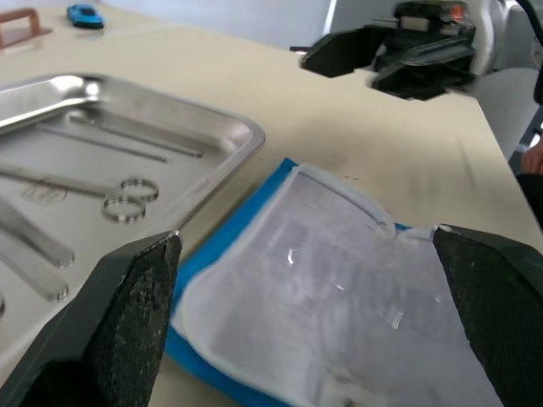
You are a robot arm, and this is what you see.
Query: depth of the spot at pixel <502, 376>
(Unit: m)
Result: 0.073 meters
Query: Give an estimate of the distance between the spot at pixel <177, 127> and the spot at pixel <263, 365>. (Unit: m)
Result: 0.246 meters
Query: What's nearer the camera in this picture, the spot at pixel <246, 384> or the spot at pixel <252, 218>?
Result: The spot at pixel <246, 384>
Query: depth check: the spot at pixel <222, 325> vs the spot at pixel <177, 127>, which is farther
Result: The spot at pixel <177, 127>
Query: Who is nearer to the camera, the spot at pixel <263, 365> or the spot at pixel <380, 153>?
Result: The spot at pixel <263, 365>
